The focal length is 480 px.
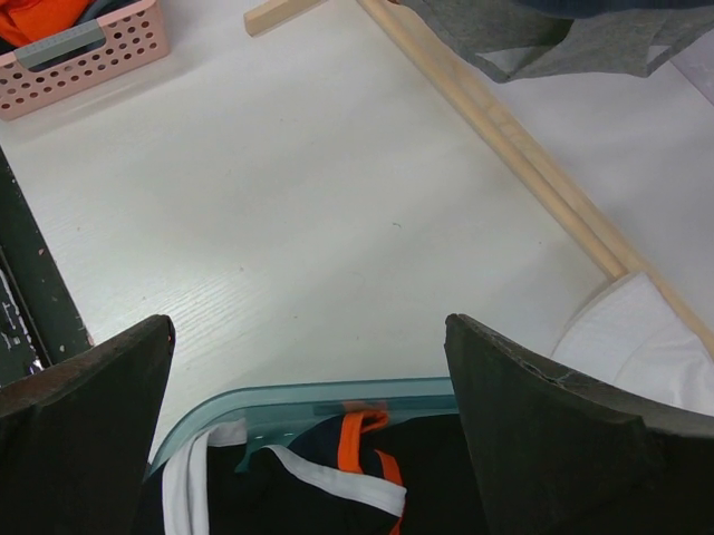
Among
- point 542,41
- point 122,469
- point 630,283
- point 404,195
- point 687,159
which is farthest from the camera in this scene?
point 687,159

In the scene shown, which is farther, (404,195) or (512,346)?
(404,195)

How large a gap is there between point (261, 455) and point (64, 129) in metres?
0.391

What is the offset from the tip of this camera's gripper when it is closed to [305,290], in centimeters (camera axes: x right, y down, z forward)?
(-3.5, 0.4, 31.0)

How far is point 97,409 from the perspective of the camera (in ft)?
0.302

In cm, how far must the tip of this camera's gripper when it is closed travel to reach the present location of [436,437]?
27.0

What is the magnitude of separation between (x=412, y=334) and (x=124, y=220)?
302mm

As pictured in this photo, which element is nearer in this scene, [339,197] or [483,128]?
[339,197]

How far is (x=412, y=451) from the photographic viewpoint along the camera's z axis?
0.380 meters

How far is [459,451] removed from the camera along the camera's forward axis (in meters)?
0.372

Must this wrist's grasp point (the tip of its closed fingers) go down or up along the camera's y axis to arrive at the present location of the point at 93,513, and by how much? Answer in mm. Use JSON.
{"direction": "down", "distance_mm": 32}

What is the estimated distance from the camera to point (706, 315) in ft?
1.637

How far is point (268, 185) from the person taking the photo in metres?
0.487

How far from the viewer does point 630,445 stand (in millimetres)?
67

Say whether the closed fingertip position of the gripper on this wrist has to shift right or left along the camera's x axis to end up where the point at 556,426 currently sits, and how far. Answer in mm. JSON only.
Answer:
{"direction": "right", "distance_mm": 50}

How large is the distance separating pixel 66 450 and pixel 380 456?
0.319 m

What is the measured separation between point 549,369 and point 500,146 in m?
0.457

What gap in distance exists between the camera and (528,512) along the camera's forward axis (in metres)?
0.097

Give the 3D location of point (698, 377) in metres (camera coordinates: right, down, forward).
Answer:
(0.284, 0.092, 0.428)

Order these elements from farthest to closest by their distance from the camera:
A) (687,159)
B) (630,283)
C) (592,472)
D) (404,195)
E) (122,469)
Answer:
(687,159), (404,195), (630,283), (122,469), (592,472)

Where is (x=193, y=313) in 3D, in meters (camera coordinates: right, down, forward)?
(-0.153, 0.043, 0.440)

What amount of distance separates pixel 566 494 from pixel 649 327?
16.64 inches

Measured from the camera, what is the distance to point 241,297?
0.449 meters

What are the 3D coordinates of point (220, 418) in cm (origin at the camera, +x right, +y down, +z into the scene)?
(-9.9, 10.9, 34.1)

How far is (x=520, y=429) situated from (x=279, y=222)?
400 millimetres

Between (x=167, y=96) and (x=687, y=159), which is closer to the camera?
(x=167, y=96)

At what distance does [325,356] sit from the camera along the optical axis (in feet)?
1.451
